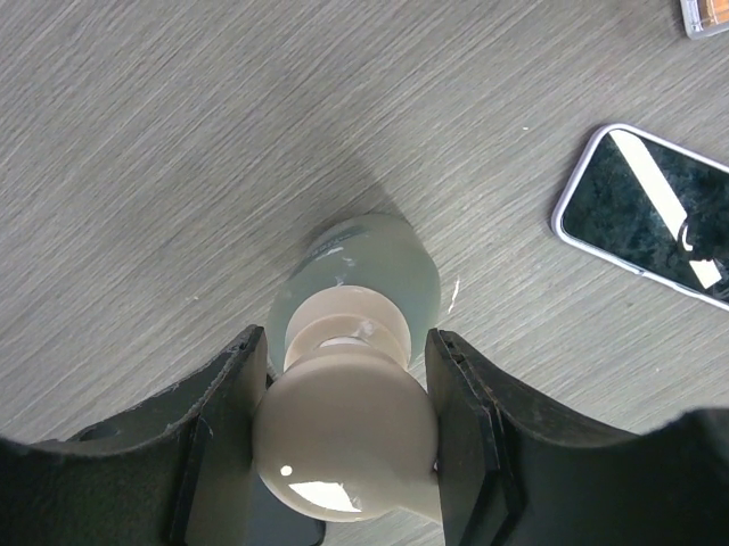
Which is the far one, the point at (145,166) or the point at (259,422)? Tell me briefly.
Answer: Looks like the point at (145,166).
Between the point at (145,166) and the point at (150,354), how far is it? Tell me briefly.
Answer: 133mm or so.
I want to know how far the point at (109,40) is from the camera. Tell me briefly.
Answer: It's about 300mm away.
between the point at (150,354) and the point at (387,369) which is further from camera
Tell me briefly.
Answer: The more distant is the point at (150,354).
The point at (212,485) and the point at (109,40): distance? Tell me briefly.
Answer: Approximately 312mm.
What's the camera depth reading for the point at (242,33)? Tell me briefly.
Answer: 293mm from the camera.
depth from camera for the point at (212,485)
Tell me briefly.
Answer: Approximately 80mm.
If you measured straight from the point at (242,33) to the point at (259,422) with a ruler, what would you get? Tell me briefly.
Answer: About 257mm, straight-line.
